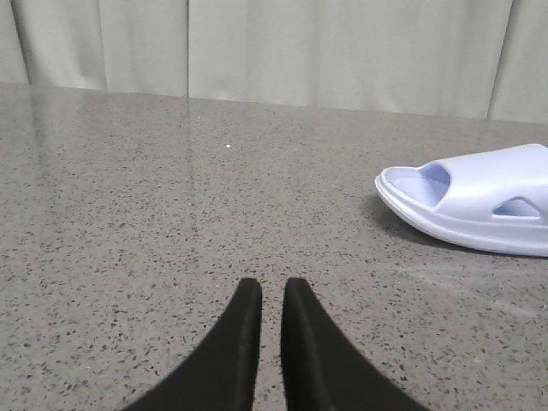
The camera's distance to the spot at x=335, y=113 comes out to 0.601 m.
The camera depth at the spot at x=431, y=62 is 0.593 m.
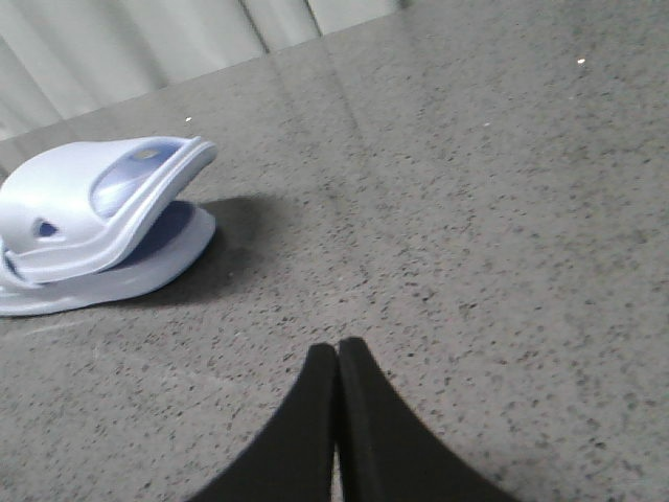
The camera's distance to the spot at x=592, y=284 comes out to 0.211 m.
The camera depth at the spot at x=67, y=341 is 0.338 m.
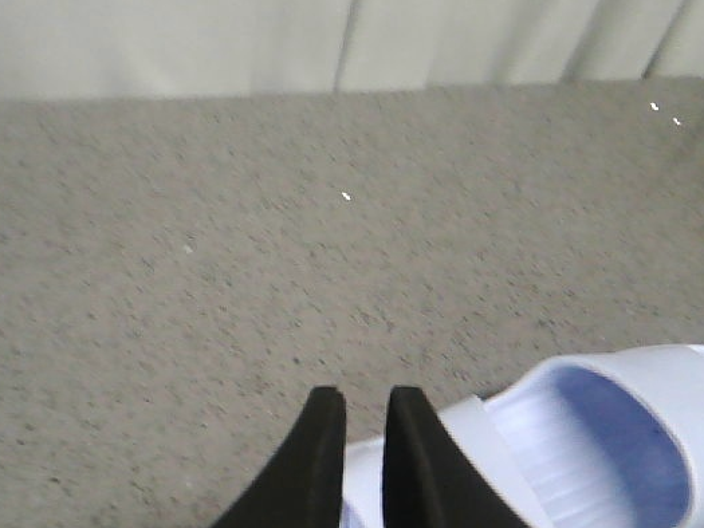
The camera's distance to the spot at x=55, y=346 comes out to 0.331 m.
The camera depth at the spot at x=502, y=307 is 0.431 m.
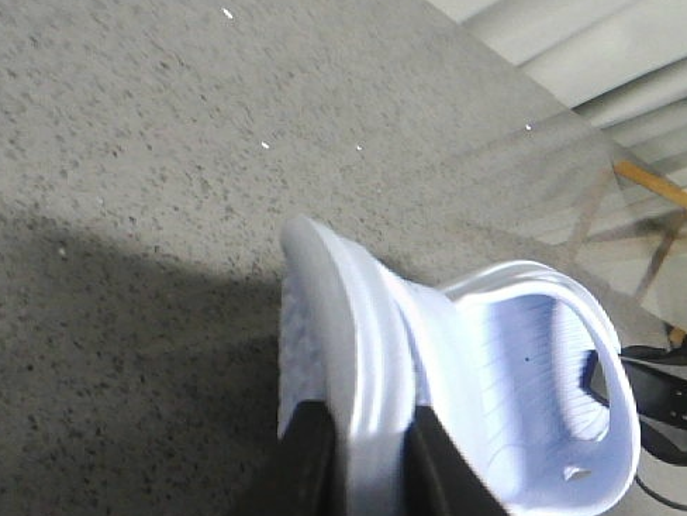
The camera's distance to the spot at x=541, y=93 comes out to 0.752 m.
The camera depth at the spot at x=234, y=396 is 0.278 m.
